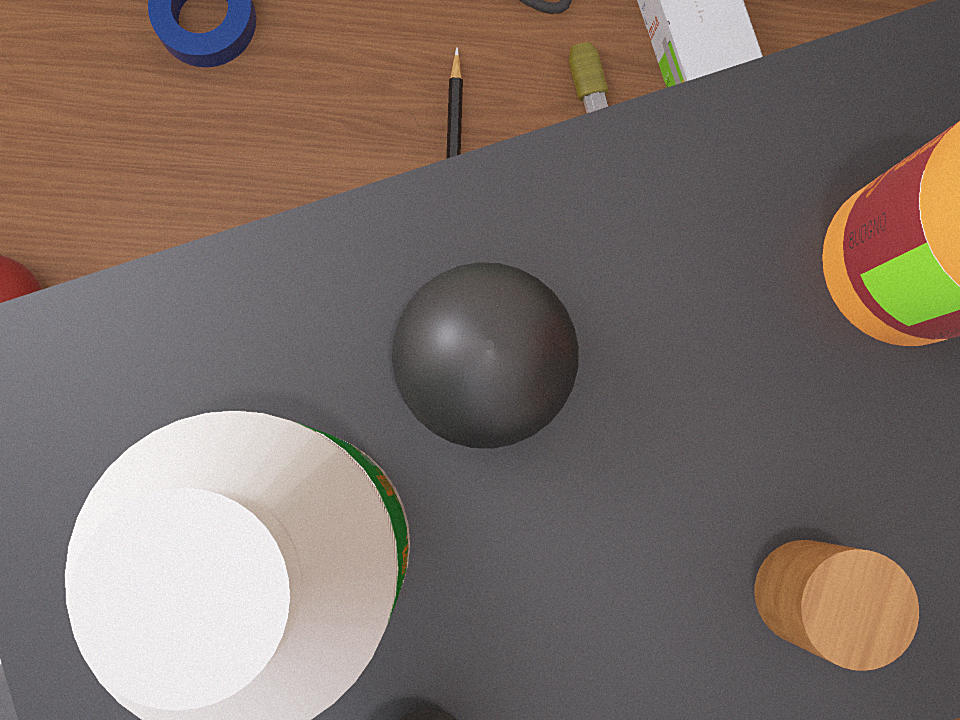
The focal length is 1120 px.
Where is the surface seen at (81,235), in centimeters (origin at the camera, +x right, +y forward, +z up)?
(-22.5, 63.6, 7.0)

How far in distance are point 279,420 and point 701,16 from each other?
49.4 cm

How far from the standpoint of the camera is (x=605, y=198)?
285 millimetres

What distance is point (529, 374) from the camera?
240 millimetres

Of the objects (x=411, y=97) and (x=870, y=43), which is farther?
(x=411, y=97)

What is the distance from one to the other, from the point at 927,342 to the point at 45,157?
1.711 feet

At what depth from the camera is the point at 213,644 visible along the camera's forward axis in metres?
0.153

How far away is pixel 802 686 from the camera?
0.900 feet

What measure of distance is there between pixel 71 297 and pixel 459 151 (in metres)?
0.389

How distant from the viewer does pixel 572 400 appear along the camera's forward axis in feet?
0.918

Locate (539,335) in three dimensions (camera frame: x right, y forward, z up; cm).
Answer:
(1.3, 24.1, 0.5)

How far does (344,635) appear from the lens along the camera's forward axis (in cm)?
18.1

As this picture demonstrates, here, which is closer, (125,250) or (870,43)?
(870,43)

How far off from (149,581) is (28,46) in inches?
22.70

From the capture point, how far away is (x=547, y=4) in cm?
65.2

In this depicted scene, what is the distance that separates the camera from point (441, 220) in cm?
28.3

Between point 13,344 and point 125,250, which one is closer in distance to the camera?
point 13,344
